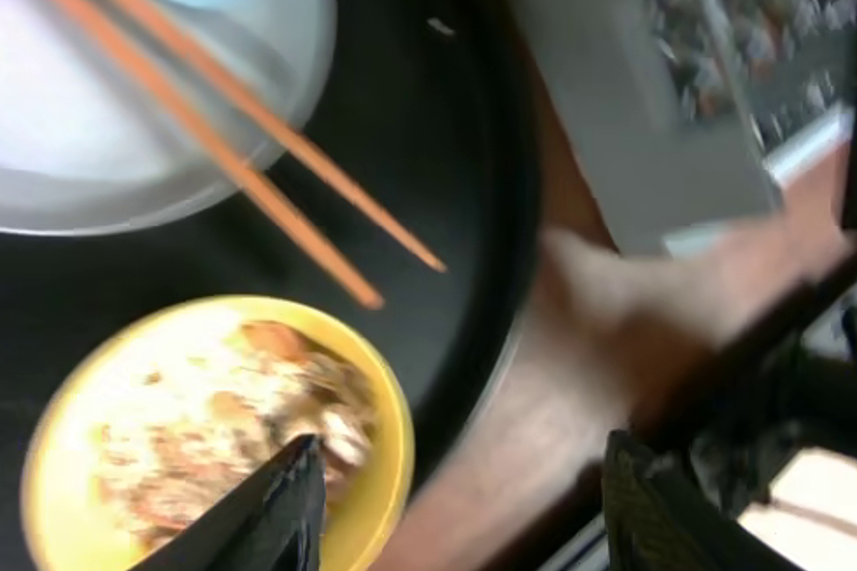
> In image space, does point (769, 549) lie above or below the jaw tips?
Below.
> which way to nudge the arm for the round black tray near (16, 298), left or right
Left.
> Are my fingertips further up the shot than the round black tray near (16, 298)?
No.
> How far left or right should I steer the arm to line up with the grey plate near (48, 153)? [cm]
Left 15.3 cm.
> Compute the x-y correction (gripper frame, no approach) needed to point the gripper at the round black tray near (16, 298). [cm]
Left 16.4 cm and down 3.0 cm.
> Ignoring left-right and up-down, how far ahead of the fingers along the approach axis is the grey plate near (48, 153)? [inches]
5.2 in.
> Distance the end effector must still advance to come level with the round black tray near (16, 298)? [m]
0.107 m.
